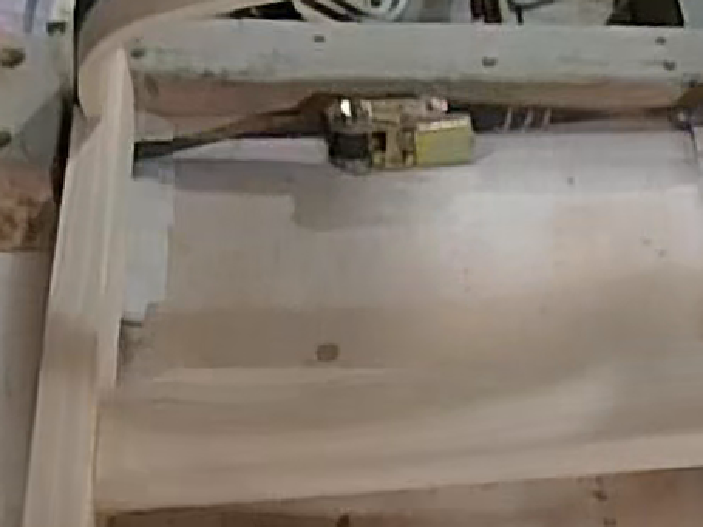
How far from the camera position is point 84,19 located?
0.714 meters

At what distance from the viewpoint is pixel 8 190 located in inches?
28.89

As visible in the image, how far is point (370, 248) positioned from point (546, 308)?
0.129m

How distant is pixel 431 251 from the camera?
0.777m

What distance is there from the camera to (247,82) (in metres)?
0.874

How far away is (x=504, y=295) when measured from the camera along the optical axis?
749mm

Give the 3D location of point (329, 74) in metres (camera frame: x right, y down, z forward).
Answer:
(-0.016, -0.145, 0.882)

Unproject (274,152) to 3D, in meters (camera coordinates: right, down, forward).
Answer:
(-0.057, -0.082, 0.847)

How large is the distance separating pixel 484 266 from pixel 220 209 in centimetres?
19.3

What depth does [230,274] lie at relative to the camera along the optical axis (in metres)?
0.758

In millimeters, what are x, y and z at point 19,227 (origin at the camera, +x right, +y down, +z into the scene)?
(-218, -22, 752)

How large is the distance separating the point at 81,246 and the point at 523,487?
0.295m

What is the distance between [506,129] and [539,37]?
11.3 cm

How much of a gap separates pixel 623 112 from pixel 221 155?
310 mm

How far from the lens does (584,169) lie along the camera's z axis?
83.7 cm

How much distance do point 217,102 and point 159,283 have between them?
7.23 inches

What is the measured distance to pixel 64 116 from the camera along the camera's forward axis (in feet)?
2.518

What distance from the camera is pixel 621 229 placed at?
2.583ft
